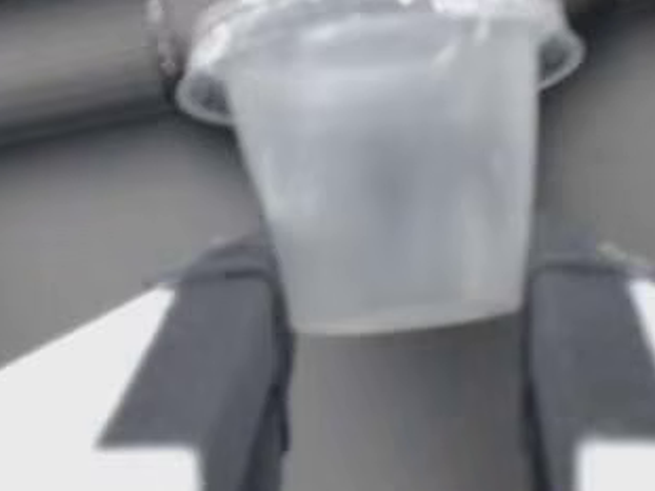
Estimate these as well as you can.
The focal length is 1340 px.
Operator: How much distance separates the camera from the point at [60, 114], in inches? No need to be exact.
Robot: around 23 in
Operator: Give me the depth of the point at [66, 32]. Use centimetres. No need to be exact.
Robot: around 66 cm
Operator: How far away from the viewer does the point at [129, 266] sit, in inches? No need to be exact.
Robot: around 19 in
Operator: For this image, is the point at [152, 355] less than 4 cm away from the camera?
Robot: no
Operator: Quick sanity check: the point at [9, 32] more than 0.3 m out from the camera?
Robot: yes
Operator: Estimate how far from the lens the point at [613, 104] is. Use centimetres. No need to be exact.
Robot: around 50 cm
